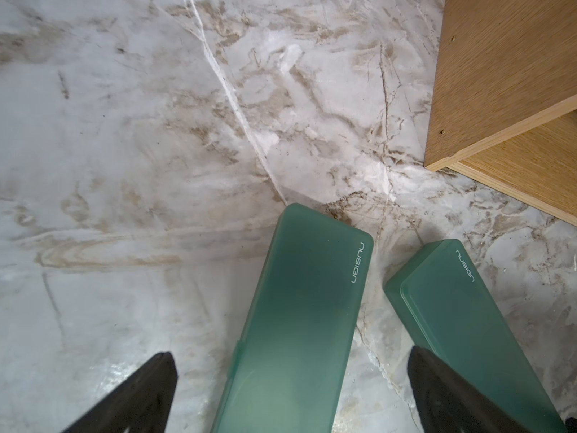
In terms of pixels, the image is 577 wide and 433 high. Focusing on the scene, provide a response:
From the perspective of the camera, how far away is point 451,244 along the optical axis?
0.185 metres

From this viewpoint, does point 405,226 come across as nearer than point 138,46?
No

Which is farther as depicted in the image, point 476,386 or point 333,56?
point 333,56

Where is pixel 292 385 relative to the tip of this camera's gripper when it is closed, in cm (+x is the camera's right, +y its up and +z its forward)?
(0.1, -3.8, 4.4)

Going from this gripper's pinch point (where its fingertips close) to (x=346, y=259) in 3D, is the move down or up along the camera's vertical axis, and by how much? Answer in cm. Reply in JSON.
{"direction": "up", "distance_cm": 2.6}

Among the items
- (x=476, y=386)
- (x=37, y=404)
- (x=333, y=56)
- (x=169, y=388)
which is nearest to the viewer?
(x=169, y=388)

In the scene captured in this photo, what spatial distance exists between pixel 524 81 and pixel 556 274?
21.2 centimetres

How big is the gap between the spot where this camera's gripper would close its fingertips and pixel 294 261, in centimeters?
6.5

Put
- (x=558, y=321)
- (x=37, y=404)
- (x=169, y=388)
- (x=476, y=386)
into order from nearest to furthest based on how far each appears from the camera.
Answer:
1. (x=169, y=388)
2. (x=37, y=404)
3. (x=476, y=386)
4. (x=558, y=321)

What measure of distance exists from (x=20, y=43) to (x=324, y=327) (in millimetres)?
251

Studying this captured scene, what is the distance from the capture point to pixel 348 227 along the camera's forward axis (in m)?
0.167

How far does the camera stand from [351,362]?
17.8 cm

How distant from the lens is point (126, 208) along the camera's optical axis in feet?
0.517

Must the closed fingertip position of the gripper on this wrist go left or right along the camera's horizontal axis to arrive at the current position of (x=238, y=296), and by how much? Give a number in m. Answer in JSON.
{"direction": "left", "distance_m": 0.036}

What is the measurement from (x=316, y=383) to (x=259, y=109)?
0.597 ft

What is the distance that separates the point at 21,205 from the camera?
144 mm

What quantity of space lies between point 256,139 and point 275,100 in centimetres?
3.5

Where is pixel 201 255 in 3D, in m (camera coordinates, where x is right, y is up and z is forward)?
(-0.059, -0.025, 0.165)

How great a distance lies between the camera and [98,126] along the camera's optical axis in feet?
0.528

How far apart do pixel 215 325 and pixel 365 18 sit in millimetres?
282

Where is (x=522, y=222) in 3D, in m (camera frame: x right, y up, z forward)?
(0.244, -0.006, 0.249)

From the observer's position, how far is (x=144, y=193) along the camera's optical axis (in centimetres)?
16.2

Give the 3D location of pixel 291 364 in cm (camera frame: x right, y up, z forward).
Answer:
(0.2, -8.1, 13.9)

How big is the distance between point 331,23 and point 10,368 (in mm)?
319

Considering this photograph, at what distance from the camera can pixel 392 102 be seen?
228mm

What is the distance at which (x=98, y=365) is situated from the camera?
14.1cm
